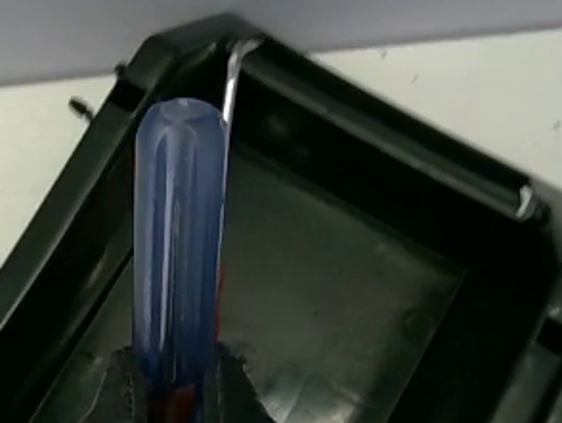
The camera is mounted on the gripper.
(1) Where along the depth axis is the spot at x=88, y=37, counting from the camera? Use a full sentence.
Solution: The range from the camera to the spot at x=88, y=37 is 0.244 m.
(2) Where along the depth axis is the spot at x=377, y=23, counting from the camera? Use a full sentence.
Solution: The range from the camera to the spot at x=377, y=23 is 0.270 m.
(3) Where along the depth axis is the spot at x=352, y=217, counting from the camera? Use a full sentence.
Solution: The range from the camera to the spot at x=352, y=217 is 0.255 m.
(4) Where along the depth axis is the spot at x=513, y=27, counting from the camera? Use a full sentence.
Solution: The range from the camera to the spot at x=513, y=27 is 0.288 m.
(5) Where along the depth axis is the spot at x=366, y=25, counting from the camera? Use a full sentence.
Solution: The range from the camera to the spot at x=366, y=25 is 0.270 m.
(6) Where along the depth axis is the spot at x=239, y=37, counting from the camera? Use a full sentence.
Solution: The range from the camera to the spot at x=239, y=37 is 0.221 m.
